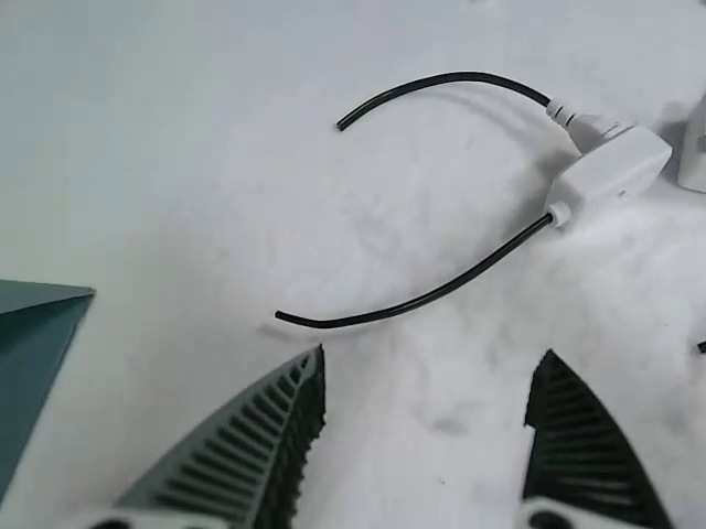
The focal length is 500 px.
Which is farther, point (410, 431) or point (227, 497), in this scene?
point (410, 431)

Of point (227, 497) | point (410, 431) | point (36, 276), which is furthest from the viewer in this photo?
point (36, 276)

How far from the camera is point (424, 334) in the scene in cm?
19.2

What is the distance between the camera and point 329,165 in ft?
0.76

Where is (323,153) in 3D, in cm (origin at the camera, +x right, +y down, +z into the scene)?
(-0.9, -4.9, 23.4)

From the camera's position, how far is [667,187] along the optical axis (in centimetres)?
21.3

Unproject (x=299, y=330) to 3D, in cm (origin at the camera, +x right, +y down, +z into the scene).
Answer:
(-1.7, 2.8, 19.7)

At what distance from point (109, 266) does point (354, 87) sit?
0.468ft

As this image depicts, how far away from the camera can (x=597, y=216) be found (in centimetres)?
20.2

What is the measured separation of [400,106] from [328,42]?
0.06 metres

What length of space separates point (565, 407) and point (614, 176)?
0.407 feet

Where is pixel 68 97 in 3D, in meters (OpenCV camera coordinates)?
(-0.142, -0.084, 0.262)

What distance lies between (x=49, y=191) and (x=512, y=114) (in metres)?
0.22

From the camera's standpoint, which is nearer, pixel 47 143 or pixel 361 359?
pixel 361 359

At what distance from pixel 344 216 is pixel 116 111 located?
5.25 inches

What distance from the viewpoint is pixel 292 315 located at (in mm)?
192

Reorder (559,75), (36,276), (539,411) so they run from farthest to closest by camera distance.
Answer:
(559,75), (36,276), (539,411)

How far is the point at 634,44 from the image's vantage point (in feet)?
0.82

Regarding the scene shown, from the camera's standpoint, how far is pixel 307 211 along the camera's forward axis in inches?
8.70

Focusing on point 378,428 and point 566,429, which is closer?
point 566,429

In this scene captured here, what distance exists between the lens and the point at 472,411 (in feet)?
0.59

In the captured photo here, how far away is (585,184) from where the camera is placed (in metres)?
0.19

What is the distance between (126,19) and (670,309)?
1.003ft
